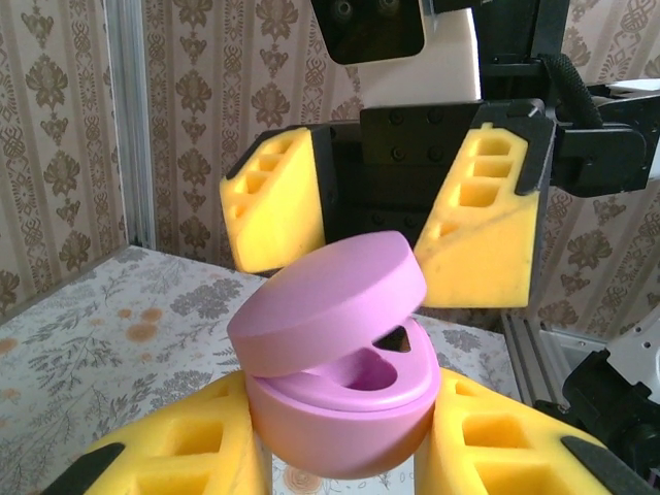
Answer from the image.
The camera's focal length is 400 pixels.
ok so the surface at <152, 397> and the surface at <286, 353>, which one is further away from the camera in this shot The surface at <152, 397>
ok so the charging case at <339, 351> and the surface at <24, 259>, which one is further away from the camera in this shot The surface at <24, 259>
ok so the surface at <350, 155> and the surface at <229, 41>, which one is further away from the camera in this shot The surface at <229, 41>
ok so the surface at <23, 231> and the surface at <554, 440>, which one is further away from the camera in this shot The surface at <23, 231>
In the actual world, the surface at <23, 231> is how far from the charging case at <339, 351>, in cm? 68.9cm
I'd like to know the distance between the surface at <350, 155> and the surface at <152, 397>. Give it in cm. 41.6cm
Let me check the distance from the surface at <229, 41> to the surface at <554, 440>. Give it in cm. 71.8cm
